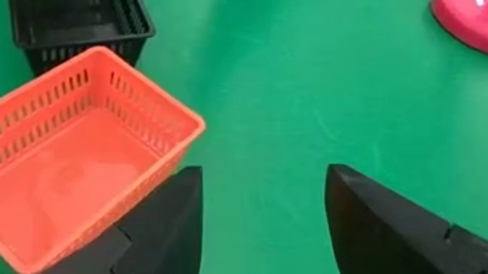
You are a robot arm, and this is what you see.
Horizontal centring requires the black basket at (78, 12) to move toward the right.
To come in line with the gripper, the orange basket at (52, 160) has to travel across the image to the right.
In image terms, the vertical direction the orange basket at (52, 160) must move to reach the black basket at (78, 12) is up.
